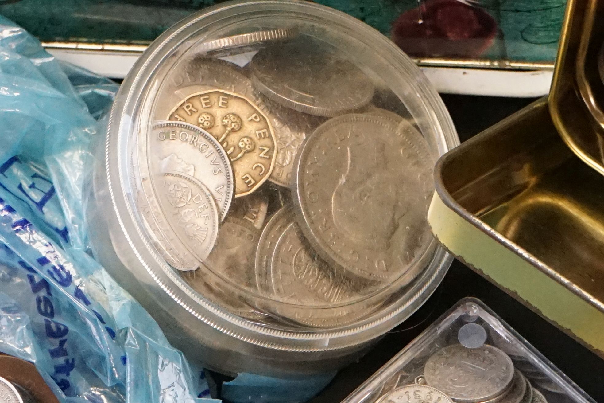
Input: How broad is the coin with portrait at (365, 196)?
A. 5.6 cm
B. 3.2 cm
C. 9.5 cm
Output: B
Input: Please, the length of the coin with thistle design at (234, 133)?
A. 3.9 cm
B. 2.0 cm
Output: B
Input: distance from the coin with portrait at (365, 196) to the coin with thistle design at (234, 133)?
A. 4.9 cm
B. 1.5 cm
C. 8.6 cm
D. 2.7 cm
Output: D
